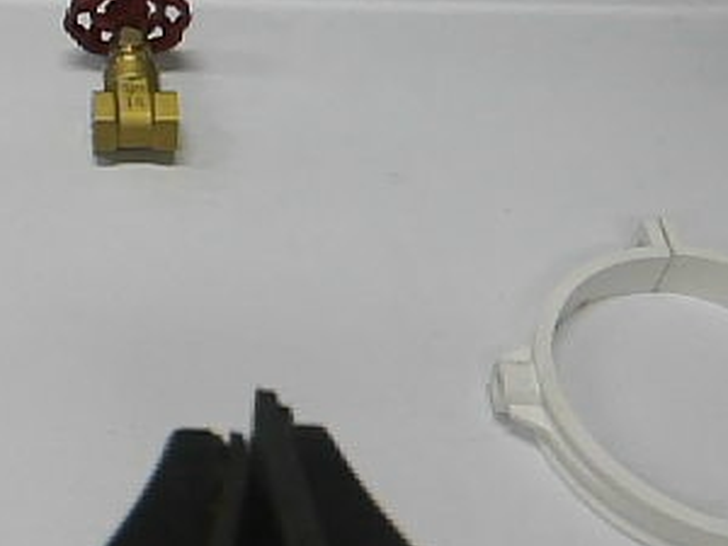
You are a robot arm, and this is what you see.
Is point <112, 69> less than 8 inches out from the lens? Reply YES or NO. NO
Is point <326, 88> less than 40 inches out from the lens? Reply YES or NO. YES
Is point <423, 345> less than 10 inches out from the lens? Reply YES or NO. NO
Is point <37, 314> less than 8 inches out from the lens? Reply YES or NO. NO
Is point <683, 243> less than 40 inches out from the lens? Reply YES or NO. YES
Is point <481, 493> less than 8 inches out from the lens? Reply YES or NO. NO
